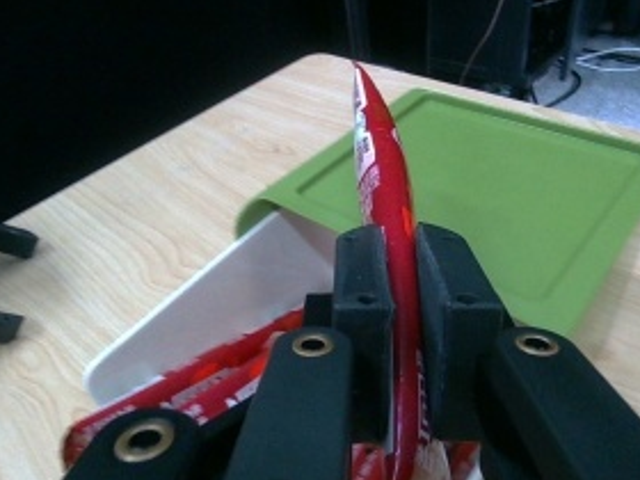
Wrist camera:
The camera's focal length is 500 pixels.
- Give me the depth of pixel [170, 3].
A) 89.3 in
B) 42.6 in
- B
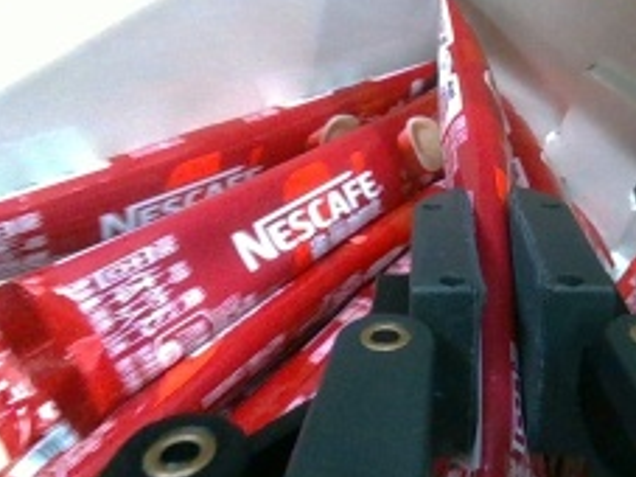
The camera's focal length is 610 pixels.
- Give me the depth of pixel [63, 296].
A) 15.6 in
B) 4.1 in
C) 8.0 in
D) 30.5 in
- B
